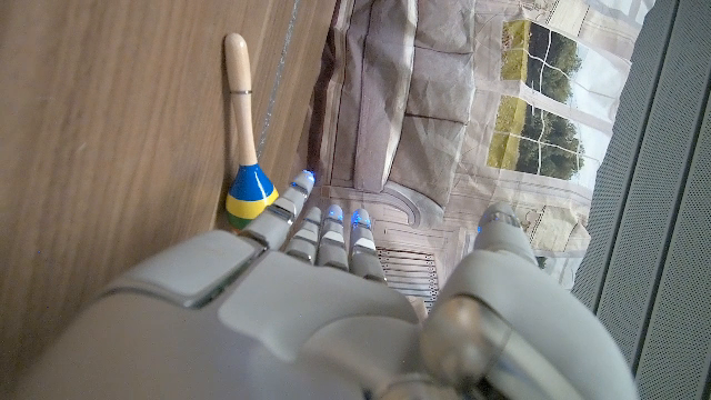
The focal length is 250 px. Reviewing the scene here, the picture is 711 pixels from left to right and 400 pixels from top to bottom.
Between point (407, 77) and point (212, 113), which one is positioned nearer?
point (212, 113)

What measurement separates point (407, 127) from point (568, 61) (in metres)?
0.454

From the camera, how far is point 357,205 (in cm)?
56.3

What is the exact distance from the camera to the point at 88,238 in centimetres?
12.4

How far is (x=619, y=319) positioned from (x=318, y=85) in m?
1.605

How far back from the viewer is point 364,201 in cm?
56.4

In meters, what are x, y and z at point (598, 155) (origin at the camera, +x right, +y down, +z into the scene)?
(0.634, -0.133, 0.661)

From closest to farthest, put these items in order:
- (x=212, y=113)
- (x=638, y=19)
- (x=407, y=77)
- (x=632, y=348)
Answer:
(x=212, y=113), (x=407, y=77), (x=638, y=19), (x=632, y=348)

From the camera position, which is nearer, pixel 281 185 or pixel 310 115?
pixel 281 185

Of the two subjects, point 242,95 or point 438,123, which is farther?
point 438,123

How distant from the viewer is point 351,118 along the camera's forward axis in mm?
569

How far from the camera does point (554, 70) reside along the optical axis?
2.068 feet

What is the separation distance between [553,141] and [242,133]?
701 mm

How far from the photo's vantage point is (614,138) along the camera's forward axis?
4.061 ft

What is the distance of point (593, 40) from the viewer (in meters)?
0.687

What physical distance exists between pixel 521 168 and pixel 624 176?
3.760 feet

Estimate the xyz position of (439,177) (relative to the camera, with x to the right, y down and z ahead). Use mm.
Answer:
(197, -72, 615)

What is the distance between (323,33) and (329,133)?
0.660ft

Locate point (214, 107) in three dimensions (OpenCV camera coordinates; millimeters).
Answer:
(-119, -77, 205)

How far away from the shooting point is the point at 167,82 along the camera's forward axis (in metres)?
0.148

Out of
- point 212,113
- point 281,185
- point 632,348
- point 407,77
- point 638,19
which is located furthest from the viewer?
point 632,348

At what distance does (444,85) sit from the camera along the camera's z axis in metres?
0.578

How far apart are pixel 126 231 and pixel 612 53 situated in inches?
42.71
